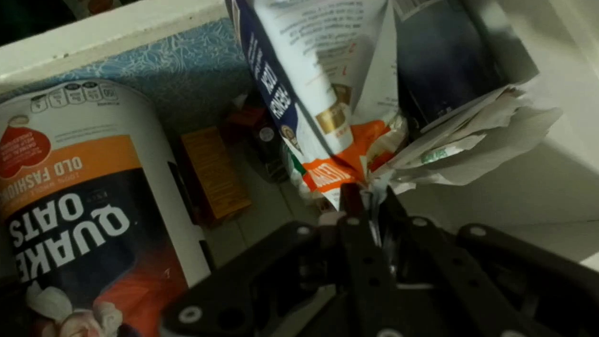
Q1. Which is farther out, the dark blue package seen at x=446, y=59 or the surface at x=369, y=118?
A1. dark blue package seen at x=446, y=59

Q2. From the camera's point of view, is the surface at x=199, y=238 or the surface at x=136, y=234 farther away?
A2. surface at x=199, y=238

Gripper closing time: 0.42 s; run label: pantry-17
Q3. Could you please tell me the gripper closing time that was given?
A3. 0.42 s

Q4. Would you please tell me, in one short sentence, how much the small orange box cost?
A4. I'm sorry, but I can't tell its price from the photo.

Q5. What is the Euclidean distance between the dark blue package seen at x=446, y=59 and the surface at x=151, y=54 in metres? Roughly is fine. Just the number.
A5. 0.24

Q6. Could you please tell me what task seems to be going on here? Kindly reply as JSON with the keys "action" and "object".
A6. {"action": "gripping or moving", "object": "printed bag"}

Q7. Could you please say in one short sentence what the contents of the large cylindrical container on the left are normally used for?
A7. They are normally cooked and eaten, often as a breakfast porridge.

